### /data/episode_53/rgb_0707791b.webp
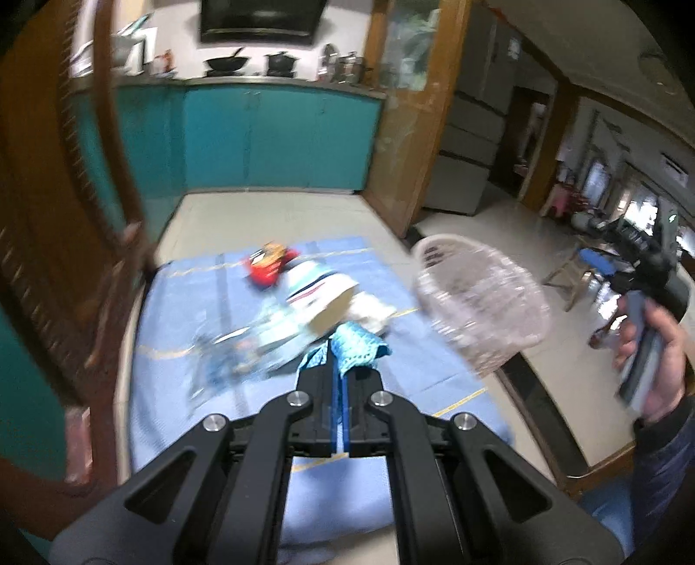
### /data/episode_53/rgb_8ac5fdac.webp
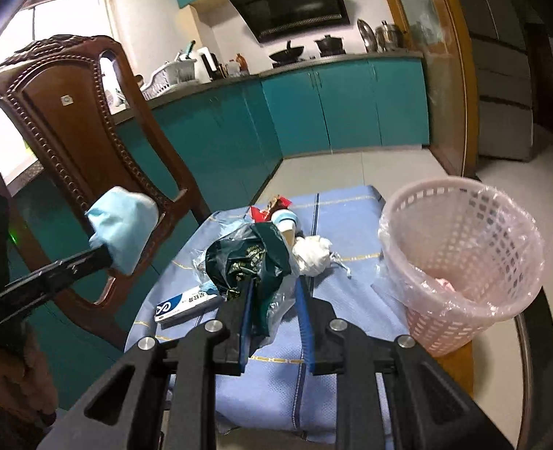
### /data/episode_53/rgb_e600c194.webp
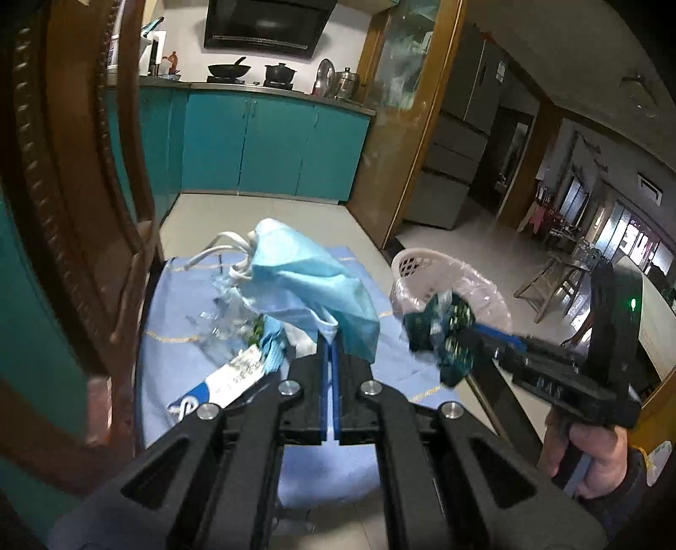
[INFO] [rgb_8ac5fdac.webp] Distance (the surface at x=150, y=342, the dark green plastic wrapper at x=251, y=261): 7.2 centimeters
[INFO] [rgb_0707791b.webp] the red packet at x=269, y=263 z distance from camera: 37.4 centimeters
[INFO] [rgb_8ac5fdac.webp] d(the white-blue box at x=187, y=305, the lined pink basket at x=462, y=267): 51.0 centimeters
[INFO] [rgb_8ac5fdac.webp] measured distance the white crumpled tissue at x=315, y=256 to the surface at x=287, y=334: 10.5 centimeters
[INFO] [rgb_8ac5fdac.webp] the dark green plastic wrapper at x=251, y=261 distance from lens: 12.4 centimeters
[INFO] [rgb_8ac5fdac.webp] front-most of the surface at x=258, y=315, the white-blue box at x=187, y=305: the surface at x=258, y=315
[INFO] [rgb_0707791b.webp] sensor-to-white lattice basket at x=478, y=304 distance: 51.8 centimeters
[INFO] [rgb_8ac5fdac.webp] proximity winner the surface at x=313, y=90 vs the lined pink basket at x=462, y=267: the lined pink basket at x=462, y=267
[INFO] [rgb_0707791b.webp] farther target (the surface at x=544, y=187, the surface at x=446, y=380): the surface at x=544, y=187
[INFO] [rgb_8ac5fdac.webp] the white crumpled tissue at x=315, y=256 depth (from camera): 28.5 centimeters
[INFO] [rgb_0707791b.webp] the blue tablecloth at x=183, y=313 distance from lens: 31.2 centimeters
